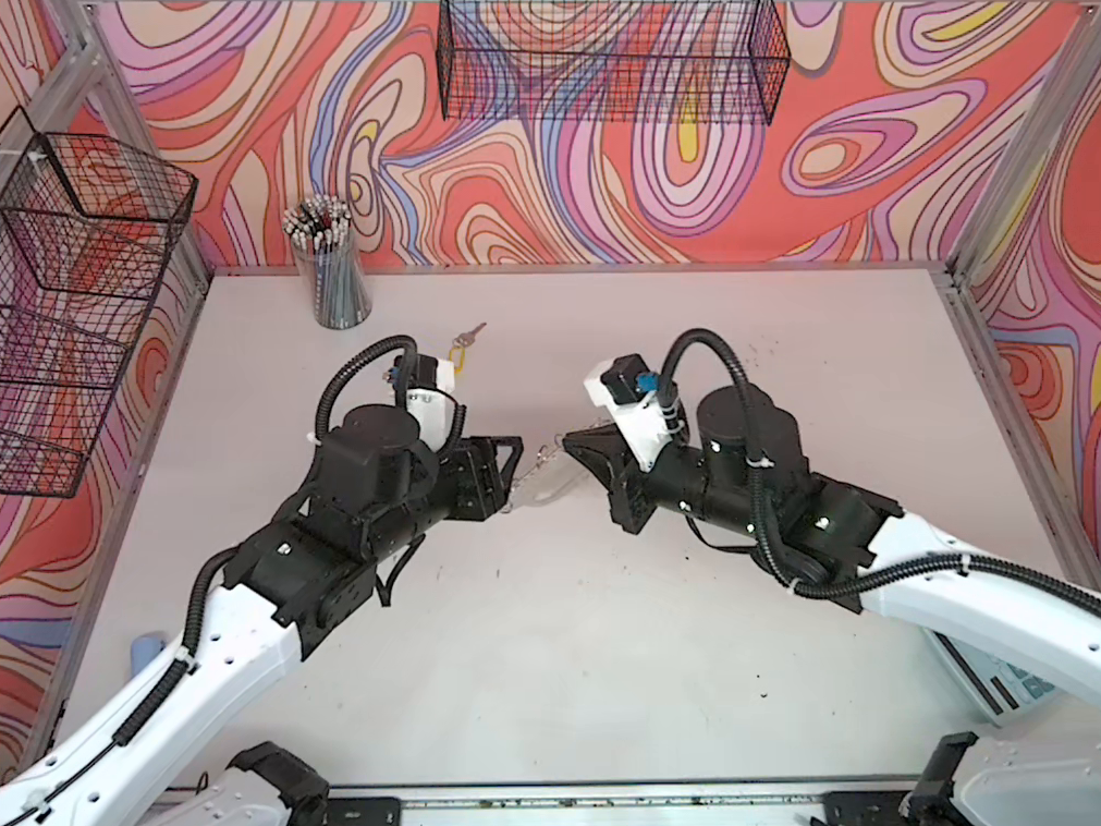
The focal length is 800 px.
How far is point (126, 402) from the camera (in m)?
1.066
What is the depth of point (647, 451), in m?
0.665
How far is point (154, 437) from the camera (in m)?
1.080
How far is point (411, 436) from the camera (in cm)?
58.1
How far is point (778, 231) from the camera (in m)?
1.250
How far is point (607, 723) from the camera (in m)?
0.830
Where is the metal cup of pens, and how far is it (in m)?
(321, 230), 1.036 m
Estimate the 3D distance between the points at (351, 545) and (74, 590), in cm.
58.2
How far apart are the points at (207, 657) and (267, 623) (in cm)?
3.8
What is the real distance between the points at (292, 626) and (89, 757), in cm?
12.5
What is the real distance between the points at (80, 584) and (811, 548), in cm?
85.9
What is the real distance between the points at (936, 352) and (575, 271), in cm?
55.0
